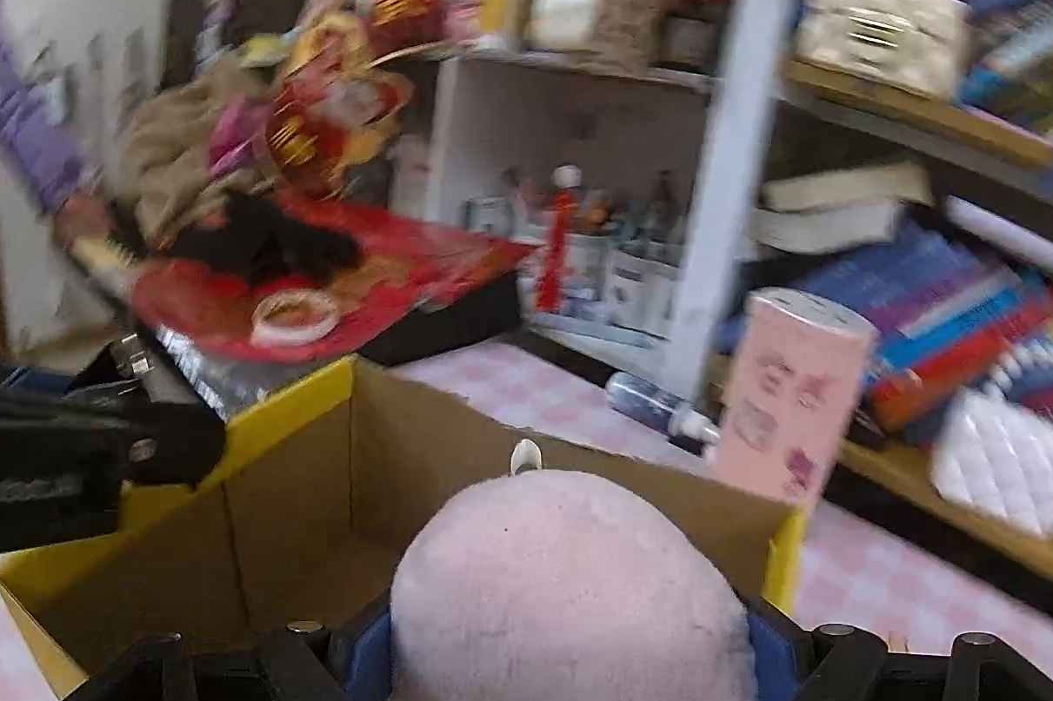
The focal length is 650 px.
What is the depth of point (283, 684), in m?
0.074
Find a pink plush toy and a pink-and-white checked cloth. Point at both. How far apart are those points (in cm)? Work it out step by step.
Pink plush toy: pixel (564, 636), depth: about 10.8 cm
Pink-and-white checked cloth: pixel (863, 578), depth: about 43.9 cm
Offset across the image: about 23.1 cm
Depth offset = 43.9 - 10.8 = 33.1 cm
Total distance = sqrt(offset across the image^2 + depth offset^2) = sqrt(23.1^2 + 33.1^2) = 40.4 cm
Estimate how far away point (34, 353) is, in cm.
190.8
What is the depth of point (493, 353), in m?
0.674
